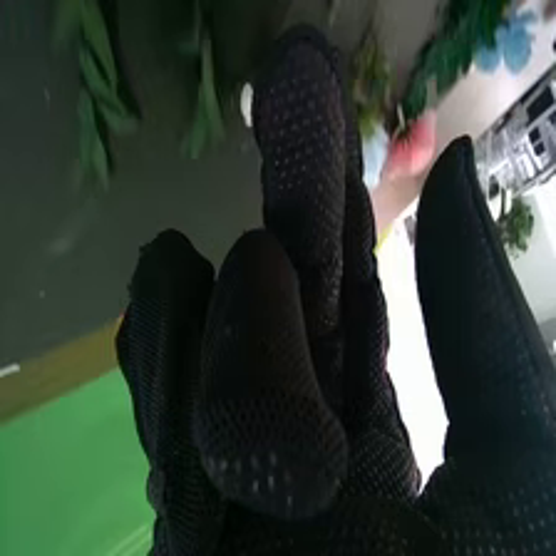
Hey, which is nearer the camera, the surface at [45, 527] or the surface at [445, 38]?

surface at [445, 38]

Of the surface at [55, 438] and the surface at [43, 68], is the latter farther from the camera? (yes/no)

No

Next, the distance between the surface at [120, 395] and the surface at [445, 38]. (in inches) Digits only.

44.5

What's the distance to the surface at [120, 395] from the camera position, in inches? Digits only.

40.0

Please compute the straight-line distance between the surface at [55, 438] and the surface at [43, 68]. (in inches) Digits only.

43.0

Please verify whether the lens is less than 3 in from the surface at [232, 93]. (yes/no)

No

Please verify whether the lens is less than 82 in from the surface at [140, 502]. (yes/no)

Yes

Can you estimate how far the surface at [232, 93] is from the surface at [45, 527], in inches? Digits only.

44.4

